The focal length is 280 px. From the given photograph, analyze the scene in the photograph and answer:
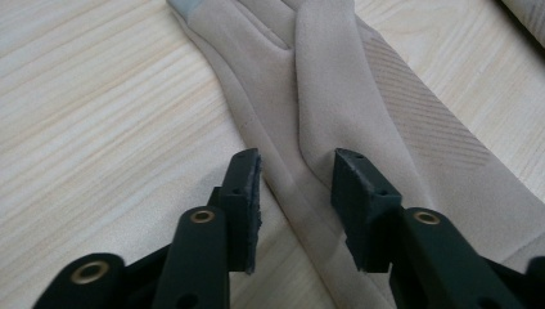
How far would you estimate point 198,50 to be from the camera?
143 mm

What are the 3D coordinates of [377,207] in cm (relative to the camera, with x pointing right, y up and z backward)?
(2.6, -1.3, -7.0)

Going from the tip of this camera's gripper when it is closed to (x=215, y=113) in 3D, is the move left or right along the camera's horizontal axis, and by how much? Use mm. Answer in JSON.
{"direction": "left", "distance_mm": 36}

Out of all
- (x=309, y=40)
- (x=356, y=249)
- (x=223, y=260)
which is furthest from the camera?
(x=309, y=40)

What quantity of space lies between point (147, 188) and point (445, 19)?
0.603ft

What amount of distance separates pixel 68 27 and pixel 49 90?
0.132 feet

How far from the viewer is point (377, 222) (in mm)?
71

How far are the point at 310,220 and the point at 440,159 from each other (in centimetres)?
5.6

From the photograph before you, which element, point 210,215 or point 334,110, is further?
point 334,110

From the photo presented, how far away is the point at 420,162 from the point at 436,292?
6.4 centimetres

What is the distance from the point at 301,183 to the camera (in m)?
0.098

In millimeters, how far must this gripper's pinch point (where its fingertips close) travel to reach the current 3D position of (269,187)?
17

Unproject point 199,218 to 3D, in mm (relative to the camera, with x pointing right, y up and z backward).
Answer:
(-18, -16, -69)

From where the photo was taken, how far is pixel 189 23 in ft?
0.472

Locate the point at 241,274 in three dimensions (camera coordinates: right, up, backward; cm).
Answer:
(-1.2, -4.4, -10.3)

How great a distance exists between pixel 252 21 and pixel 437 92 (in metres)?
0.101

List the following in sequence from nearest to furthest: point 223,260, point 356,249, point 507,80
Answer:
point 223,260
point 356,249
point 507,80

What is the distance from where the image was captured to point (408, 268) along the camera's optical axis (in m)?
0.065

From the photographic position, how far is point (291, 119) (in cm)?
11.0

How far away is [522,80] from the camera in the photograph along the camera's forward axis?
145 millimetres

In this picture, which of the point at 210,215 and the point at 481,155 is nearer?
the point at 210,215

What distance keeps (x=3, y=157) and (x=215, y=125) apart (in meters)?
0.088

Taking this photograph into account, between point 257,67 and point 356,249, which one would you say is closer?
point 356,249

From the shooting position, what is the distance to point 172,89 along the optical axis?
133 millimetres

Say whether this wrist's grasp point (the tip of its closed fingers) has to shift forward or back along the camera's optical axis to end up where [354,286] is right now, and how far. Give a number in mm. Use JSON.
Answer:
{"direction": "back", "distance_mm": 29}

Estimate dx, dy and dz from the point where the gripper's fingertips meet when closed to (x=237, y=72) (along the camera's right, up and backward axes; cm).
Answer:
(-2.7, 4.7, -2.2)

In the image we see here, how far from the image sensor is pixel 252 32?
0.463 feet
